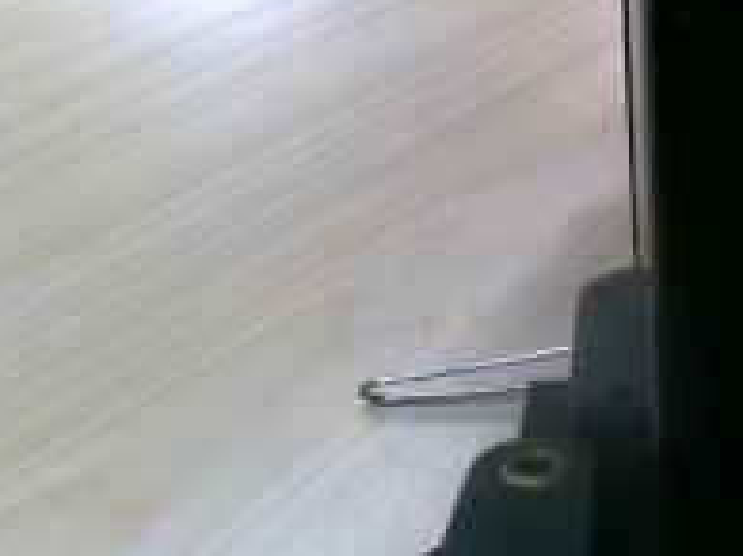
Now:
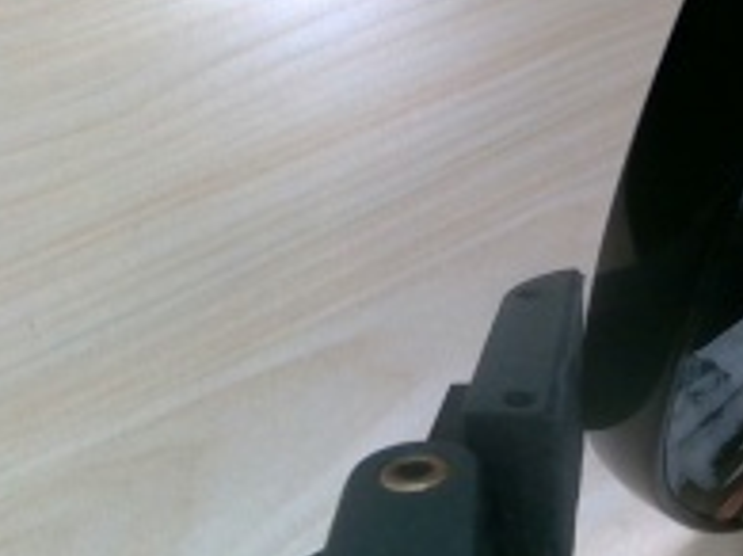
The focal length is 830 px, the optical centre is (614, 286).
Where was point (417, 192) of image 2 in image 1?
[166, 295]
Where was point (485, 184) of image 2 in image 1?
[244, 278]
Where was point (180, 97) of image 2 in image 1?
out of view
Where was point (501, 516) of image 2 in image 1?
on the gripper
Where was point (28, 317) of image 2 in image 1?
out of view
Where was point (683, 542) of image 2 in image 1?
out of view
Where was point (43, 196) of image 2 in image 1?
out of view
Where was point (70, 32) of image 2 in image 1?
out of view
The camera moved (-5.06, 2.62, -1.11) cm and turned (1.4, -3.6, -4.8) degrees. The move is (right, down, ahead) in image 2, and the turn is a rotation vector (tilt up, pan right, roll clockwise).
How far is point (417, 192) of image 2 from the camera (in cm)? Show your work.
In image 1: (166, 295)
Lens distortion: small
With the camera's turn undone = (166, 295) rotated by (-1.4, 3.6, 4.8) degrees = (231, 280)
Disparity in x = 231 - 417 = -186 px
Pixels from centre = 231 - 614 = -383 px
Depth = (focal length * move right - pixels from centre * move ahead) / disparity = (830 * (-5.06) - (-383) * (-1.11)) / (-186) = (-4199.8 - 425.13) / (-186) = -4624.93 / (-186) = 24.9 cm
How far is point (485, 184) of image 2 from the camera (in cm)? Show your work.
In image 1: (244, 278)
Lens distortion: small
With the camera's turn undone = (244, 278) rotated by (-1.4, 3.6, 4.8) degrees = (306, 270)
Disparity in x = 306 - 485 = -179 px
Pixels from centre = 306 - 614 = -308 px
Depth = (focal length * move right - pixels from centre * move ahead) / disparity = (830 * (-5.06) - (-308) * (-1.11)) / (-179) = (-4199.8 - 341.88) / (-179) = -4541.68 / (-179) = 25.4 cm
